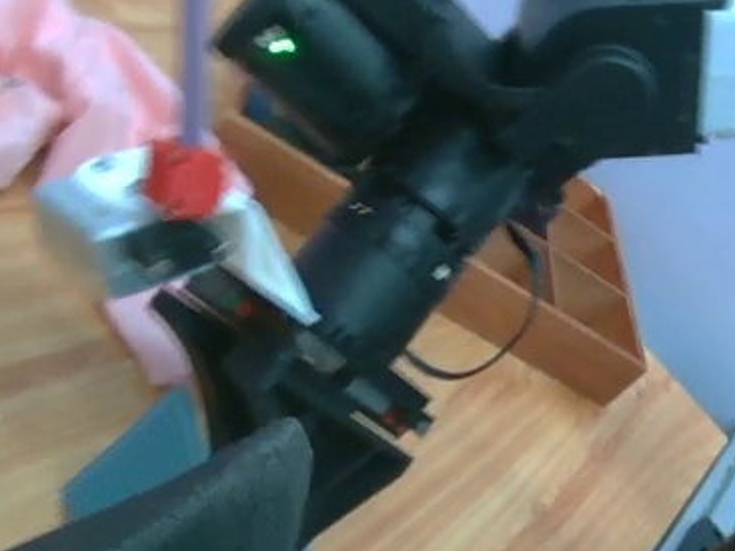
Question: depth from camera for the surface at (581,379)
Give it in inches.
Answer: 25.1 inches from the camera.

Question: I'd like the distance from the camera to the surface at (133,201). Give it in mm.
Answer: Somewhere near 266 millimetres.

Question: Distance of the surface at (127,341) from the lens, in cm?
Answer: It's roughly 43.7 centimetres from the lens.

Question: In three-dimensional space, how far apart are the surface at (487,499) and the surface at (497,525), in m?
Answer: Around 0.017 metres.

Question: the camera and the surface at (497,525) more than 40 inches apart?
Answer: No.

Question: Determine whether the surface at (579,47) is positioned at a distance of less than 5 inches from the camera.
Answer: No.

